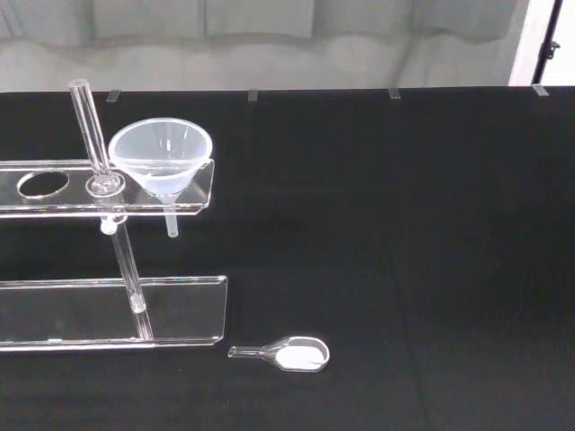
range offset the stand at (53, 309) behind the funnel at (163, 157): 122 mm
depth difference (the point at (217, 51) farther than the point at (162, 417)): 588 mm
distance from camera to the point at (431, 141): 918 mm
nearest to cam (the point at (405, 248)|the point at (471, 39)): The point at (405, 248)
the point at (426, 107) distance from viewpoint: 1006 mm
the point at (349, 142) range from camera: 915 mm
